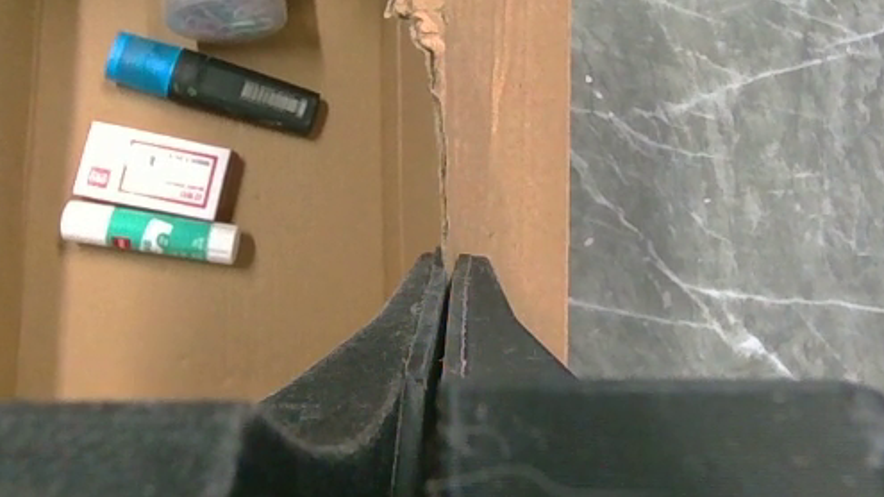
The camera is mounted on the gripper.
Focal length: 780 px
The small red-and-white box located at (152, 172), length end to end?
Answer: Roughly 7.3 centimetres at its longest.
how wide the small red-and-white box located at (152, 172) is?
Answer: Around 3.8 centimetres, I'd say.
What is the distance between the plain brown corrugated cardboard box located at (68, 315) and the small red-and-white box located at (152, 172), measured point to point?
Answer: It's about 8.1 centimetres.
